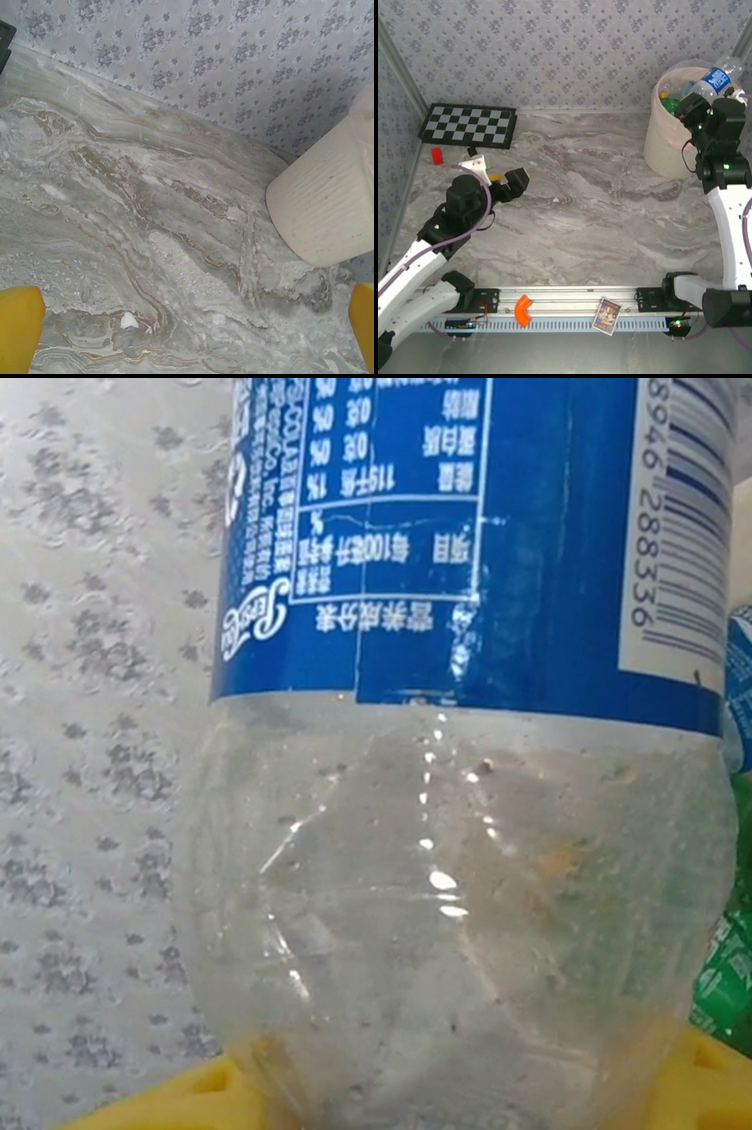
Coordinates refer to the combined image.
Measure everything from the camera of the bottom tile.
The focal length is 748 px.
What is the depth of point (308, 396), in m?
0.074
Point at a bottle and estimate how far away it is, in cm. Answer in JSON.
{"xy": [453, 720], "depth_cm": 7.0}
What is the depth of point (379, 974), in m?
0.068
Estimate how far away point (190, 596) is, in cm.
43.8
